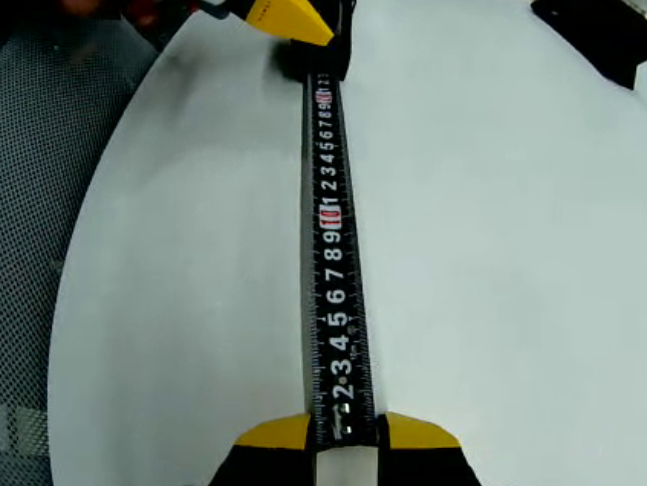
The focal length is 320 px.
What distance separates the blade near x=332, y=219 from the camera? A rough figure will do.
14 cm.
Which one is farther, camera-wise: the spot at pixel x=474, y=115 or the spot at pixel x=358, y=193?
The spot at pixel x=474, y=115.
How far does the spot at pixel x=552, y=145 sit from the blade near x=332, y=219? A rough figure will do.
18 cm.
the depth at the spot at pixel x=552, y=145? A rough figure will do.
19 cm.
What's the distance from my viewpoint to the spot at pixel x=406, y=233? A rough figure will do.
16 cm.
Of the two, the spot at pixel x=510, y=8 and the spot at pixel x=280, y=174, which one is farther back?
The spot at pixel x=510, y=8.
